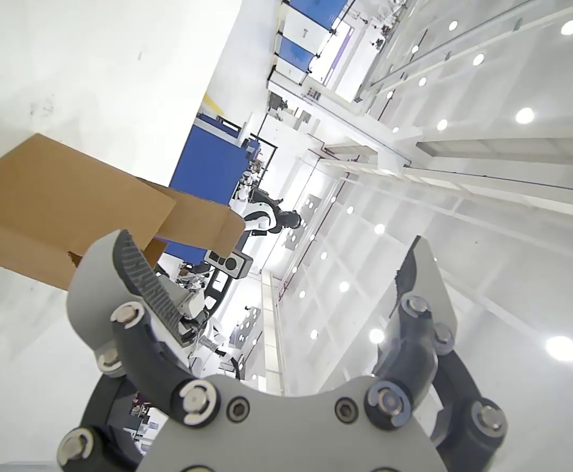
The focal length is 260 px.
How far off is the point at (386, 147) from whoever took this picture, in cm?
650 centimeters
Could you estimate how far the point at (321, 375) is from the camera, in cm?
662 centimeters
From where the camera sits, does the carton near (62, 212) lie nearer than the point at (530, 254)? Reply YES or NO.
YES
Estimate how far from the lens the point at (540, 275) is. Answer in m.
3.67 meters
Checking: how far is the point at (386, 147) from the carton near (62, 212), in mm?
7278 millimeters
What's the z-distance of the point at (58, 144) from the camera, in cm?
18 centimeters
